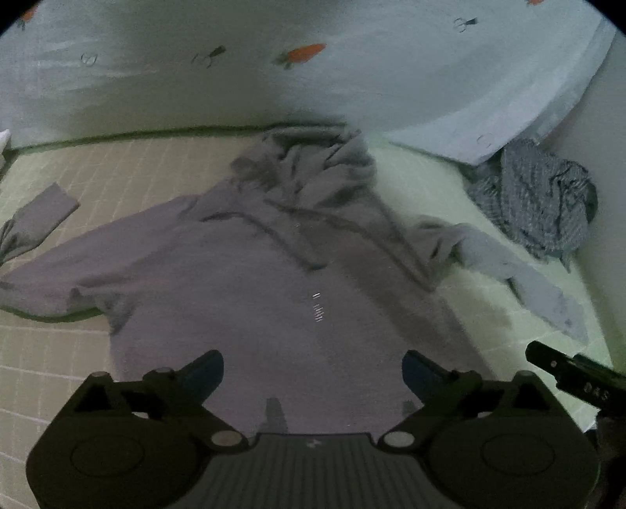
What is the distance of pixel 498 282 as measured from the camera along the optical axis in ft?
1.318

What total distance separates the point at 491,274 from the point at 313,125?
0.396m

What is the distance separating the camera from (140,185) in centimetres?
33.1

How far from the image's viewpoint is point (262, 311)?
0.267m

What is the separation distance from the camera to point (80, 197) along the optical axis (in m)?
0.292

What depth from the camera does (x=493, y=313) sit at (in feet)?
1.175

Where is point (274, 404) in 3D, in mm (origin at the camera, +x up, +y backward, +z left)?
(-100, -218, 40)

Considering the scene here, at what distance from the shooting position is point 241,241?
0.988 ft

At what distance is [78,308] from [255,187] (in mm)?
255

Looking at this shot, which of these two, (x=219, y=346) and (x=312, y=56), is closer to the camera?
(x=219, y=346)

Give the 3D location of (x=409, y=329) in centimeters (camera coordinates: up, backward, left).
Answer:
(-5.2, -30.0, -9.0)

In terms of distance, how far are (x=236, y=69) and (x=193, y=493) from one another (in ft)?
1.486

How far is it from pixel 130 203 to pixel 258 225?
0.184 m

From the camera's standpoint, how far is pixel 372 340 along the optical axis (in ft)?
0.928

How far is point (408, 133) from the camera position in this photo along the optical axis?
0.540 metres

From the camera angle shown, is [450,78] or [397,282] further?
[450,78]

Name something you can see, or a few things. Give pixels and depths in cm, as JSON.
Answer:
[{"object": "pale blue carrot-print quilt", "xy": [274, 59], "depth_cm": 32.1}, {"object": "pale green gridded mat", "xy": [423, 188], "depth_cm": 49.8}, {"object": "grey hoodie", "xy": [243, 282], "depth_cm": 27.8}]

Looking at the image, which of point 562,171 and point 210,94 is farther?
point 562,171
